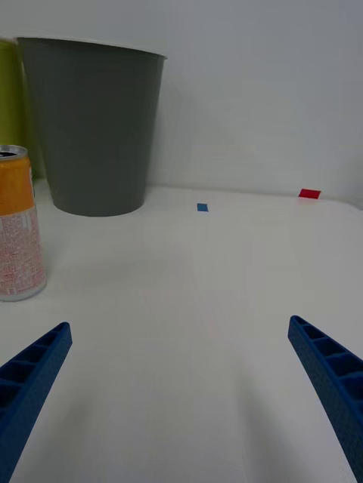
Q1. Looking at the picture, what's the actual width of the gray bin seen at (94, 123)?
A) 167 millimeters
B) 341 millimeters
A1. A

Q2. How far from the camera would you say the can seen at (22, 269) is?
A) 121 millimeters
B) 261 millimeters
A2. B

